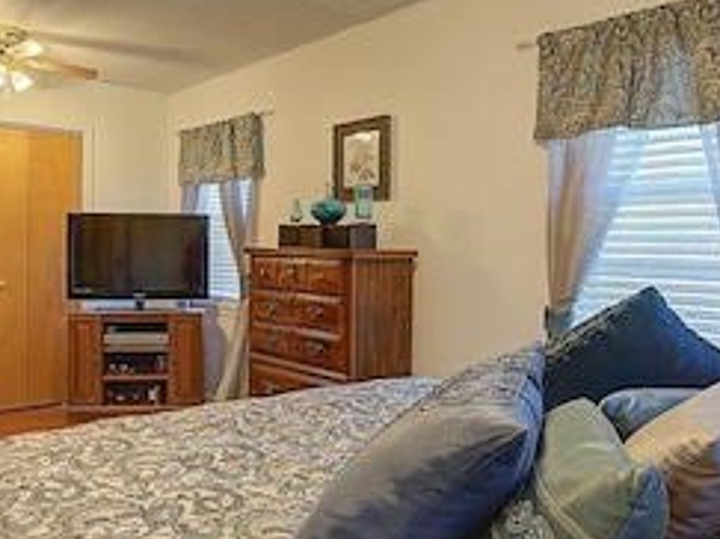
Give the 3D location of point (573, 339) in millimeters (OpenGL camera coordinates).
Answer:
(427, -138, -1485)

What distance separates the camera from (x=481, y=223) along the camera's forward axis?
3.30 metres

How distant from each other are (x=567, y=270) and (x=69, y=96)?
3.82m

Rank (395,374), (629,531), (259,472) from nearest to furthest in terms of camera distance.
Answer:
(629,531), (259,472), (395,374)

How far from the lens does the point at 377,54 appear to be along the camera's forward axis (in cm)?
378

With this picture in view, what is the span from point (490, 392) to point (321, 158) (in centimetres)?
322

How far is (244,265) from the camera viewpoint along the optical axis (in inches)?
190

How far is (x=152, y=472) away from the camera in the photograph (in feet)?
4.97

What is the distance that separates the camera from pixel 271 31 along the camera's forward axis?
156 inches

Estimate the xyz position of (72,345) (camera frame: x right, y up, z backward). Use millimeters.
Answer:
(-1833, -469, -4444)

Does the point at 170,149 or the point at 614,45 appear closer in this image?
the point at 614,45

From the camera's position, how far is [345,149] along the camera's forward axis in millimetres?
3952

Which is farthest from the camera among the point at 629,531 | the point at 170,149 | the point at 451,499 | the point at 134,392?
the point at 170,149

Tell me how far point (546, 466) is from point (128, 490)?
88 centimetres

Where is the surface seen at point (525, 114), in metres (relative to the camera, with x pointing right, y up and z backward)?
(0.70, 0.67, -3.10)

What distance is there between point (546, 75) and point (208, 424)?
198cm

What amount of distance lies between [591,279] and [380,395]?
44.9 inches

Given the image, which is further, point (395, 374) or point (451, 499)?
point (395, 374)

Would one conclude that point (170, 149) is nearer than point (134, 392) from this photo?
No

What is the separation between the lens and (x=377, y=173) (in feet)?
12.3

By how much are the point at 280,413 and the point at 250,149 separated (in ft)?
9.54

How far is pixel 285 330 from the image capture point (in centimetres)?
366

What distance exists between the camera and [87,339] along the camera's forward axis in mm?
4444
